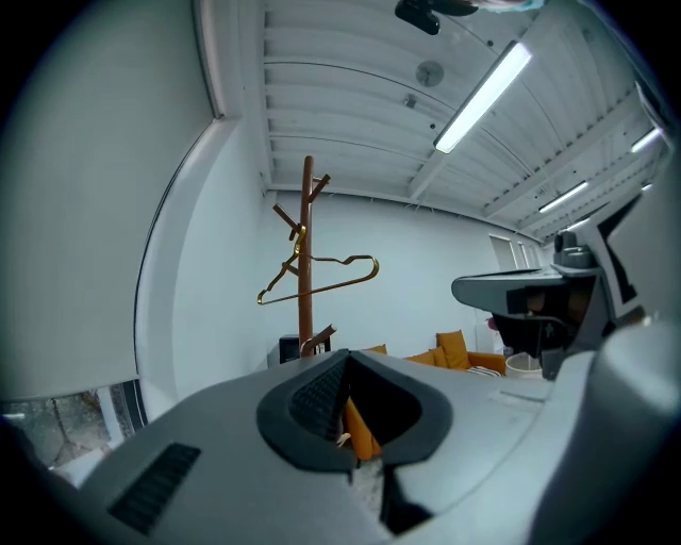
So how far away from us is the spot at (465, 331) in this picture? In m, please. Roughly 1.868m from the viewpoint.
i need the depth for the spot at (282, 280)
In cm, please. It's roughly 161.3cm from the lens.
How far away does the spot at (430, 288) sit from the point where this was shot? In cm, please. It's 192.5cm away.
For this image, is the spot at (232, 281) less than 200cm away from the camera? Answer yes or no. yes
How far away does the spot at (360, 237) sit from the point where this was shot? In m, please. Looks like 1.936m.
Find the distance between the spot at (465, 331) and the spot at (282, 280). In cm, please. That's roughly 247.9cm.
